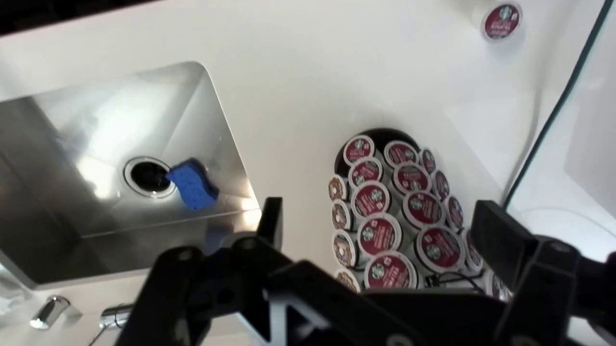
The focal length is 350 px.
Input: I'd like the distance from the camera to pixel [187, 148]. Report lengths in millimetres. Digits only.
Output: 777
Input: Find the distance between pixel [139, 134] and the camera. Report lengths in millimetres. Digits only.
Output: 758
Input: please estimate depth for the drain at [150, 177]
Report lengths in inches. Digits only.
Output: 32.4
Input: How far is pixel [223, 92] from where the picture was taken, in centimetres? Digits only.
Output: 52.9
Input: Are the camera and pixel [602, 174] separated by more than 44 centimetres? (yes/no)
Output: yes
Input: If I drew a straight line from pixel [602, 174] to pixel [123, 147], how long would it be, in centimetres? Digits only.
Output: 93.8
